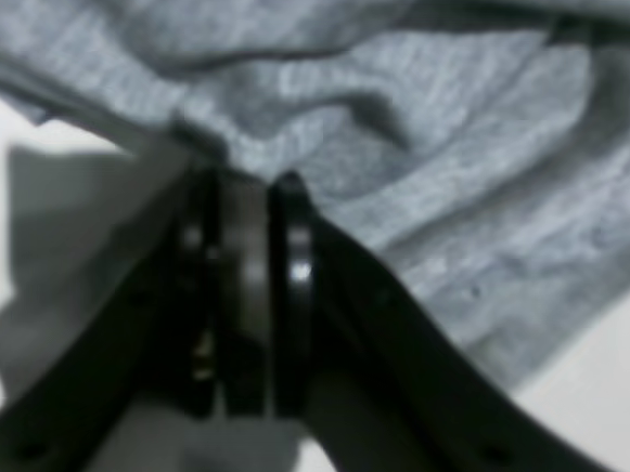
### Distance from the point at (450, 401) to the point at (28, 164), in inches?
4 in

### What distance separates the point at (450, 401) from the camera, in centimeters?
7 cm

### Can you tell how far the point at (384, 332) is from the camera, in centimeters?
8 cm

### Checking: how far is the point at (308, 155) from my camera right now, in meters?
0.14 m

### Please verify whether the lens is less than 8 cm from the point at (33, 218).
no

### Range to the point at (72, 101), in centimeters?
12 cm

